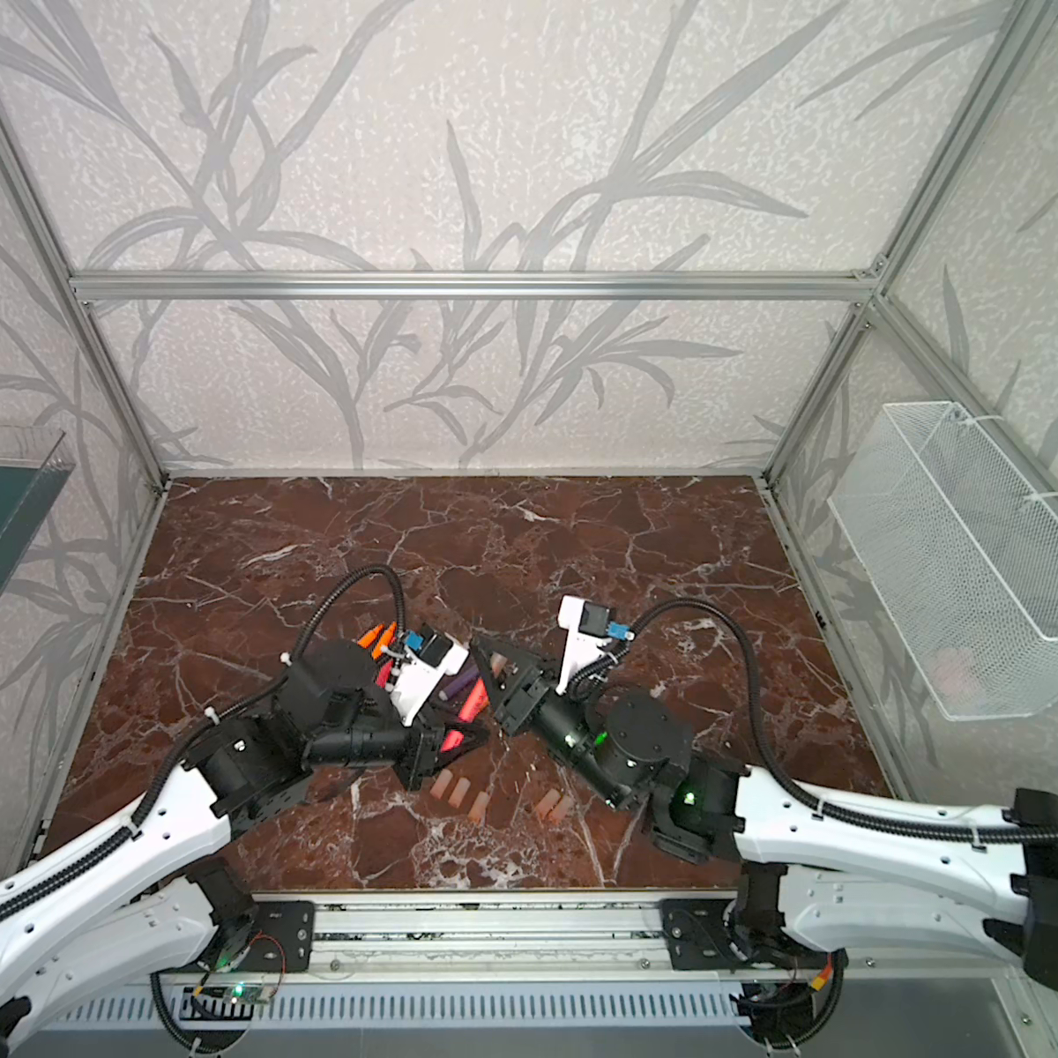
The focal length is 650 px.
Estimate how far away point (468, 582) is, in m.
1.087
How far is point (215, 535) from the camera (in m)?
1.153
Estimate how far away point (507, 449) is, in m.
1.242
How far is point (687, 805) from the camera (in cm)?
54.9
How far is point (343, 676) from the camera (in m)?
0.538
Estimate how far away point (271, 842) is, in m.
0.821
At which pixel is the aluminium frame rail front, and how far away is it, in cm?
(358, 938), 76.6 cm
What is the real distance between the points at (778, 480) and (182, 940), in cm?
121.0
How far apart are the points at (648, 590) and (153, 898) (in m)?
0.808
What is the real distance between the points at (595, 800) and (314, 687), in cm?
50.0
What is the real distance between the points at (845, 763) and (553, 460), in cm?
68.0
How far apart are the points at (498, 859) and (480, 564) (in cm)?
45.8
